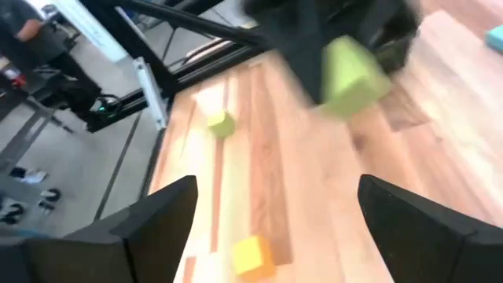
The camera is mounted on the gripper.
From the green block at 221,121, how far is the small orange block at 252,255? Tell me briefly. I get 0.212m.
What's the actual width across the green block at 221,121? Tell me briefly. Something like 0.038m.
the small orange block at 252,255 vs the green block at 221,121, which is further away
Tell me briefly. The green block, I'd say.
